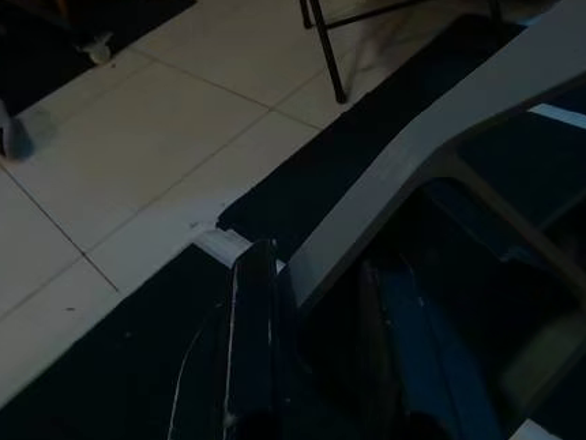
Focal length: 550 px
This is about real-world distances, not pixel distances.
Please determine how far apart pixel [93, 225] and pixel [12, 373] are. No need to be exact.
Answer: About 345 millimeters.
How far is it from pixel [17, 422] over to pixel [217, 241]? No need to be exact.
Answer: About 445 millimeters.
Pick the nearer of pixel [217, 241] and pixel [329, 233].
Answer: Pixel [329, 233].
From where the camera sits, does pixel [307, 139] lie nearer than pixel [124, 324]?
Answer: No.
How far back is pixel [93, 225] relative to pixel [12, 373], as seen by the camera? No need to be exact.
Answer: About 222 millimeters.
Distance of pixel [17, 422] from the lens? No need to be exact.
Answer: About 908 millimeters.
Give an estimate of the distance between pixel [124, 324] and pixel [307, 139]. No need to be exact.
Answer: About 541 millimeters.
